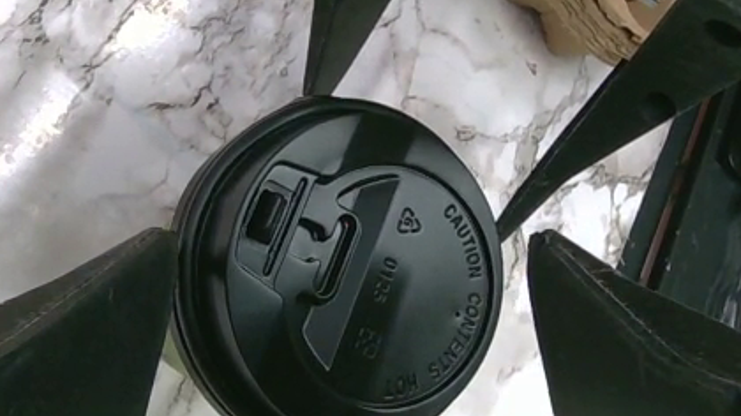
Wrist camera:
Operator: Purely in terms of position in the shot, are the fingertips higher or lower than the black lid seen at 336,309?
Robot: higher
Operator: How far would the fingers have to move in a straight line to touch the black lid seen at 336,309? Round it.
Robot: 2 cm
